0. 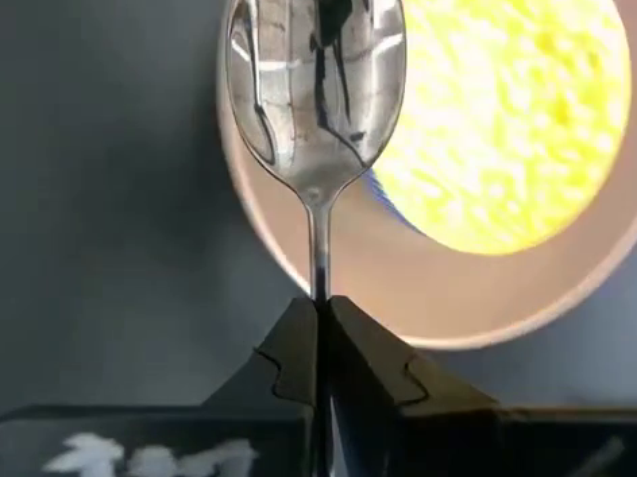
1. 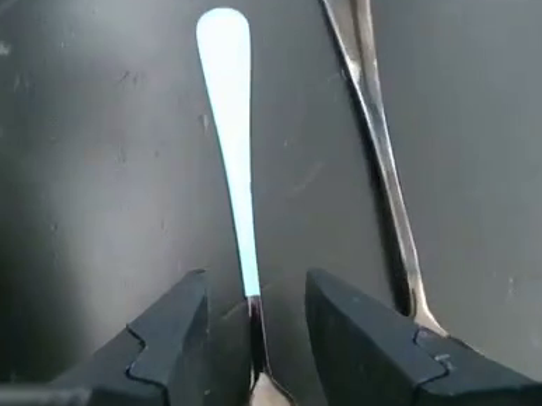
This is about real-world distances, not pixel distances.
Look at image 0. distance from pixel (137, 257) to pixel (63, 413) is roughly 18.5 centimeters
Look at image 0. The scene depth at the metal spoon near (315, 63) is 9.4 centimeters.
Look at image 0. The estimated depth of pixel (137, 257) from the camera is 20.5 centimeters.
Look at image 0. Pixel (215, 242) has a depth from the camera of 21.7 centimeters.
